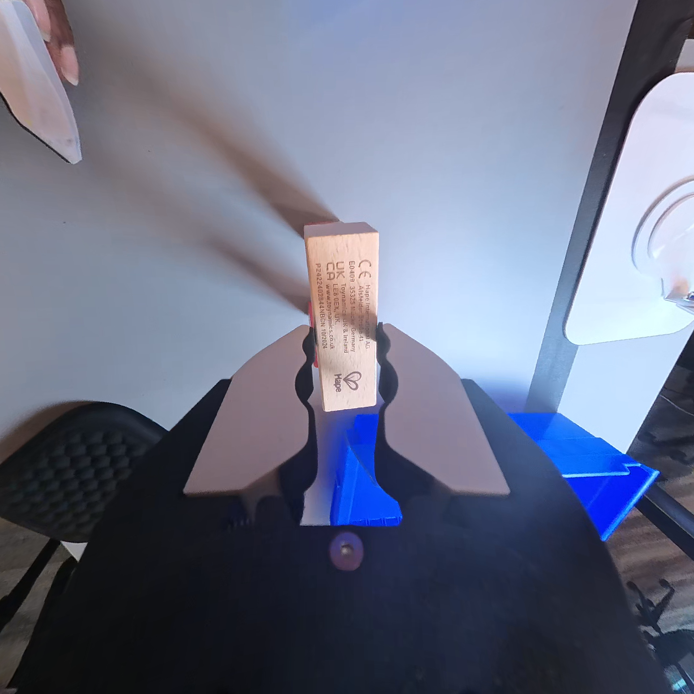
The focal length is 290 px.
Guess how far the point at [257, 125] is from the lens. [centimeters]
approx. 19.7 centimeters
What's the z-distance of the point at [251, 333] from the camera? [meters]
approx. 0.262 meters
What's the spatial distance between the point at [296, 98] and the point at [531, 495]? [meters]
approx. 0.247 meters
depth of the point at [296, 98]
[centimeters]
approx. 19.3 centimeters
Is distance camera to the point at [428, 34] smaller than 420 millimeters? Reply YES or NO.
YES
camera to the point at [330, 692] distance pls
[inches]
approx. 1.4 inches
